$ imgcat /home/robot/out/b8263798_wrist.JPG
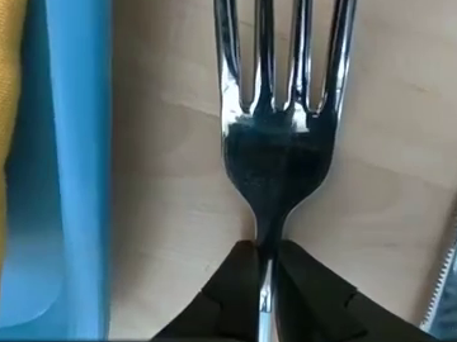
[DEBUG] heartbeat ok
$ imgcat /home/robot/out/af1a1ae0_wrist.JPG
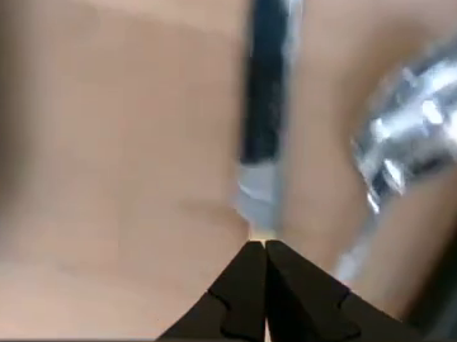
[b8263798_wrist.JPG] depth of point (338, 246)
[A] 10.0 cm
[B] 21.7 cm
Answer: A
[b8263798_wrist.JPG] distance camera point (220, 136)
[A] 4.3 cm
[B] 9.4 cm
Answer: B
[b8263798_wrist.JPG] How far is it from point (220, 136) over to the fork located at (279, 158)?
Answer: 1.4 cm.
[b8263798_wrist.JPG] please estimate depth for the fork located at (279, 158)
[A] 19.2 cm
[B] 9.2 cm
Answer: B
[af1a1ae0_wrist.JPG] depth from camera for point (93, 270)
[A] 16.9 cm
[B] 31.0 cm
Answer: A
